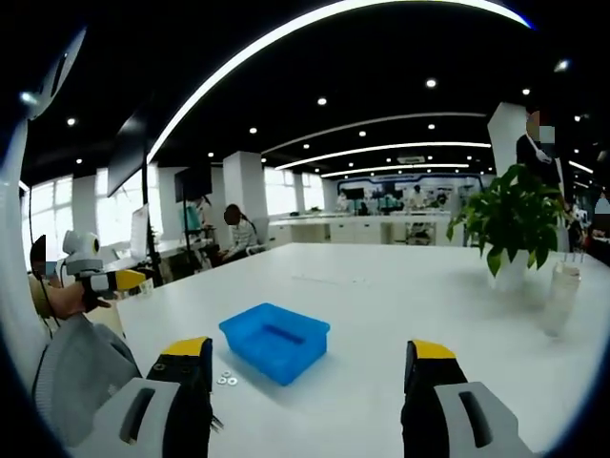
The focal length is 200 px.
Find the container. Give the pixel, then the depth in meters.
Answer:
(274, 340), 0.349 meters

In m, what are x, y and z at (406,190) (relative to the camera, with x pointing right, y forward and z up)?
(2.721, 4.939, 1.465)

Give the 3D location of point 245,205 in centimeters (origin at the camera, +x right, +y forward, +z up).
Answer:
(-135.3, 415.6, 81.9)

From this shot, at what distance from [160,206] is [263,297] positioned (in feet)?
14.432

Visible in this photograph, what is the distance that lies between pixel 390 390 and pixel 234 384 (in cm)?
22.4

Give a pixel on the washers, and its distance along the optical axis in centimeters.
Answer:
[227,381], 23.9 centimeters

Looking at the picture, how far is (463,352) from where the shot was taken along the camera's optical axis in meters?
0.222

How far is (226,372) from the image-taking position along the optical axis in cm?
25.9

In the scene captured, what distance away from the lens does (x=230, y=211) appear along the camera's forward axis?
226.5 cm

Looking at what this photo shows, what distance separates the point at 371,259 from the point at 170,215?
4.483 meters

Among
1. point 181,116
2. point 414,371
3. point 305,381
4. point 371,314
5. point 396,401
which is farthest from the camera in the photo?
point 181,116

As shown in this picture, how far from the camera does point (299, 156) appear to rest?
205.54 inches

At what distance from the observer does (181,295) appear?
0.585 m

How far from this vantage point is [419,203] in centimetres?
462.8

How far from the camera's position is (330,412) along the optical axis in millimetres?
183

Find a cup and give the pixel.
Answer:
(561, 297)

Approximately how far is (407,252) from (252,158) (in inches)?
168.54

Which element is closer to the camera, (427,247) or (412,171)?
(427,247)

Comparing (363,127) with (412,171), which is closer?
(363,127)

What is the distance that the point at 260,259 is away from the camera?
1040mm
